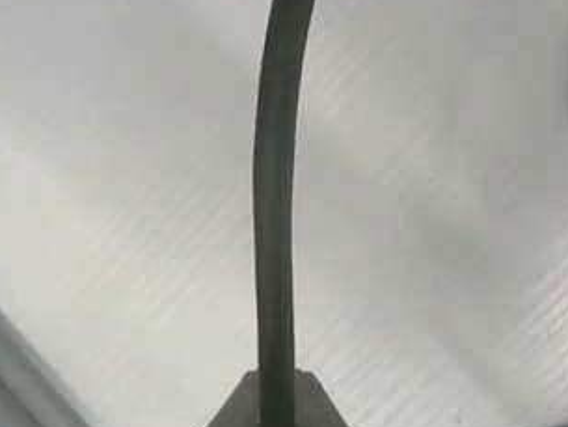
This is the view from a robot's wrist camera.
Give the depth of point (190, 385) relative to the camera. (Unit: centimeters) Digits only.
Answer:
25.9
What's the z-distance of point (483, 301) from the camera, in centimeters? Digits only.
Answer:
22.9
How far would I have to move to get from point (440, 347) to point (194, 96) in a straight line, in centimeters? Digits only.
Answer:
11.8
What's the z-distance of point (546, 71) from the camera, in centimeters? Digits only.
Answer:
22.2
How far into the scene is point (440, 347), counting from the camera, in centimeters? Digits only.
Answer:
23.3
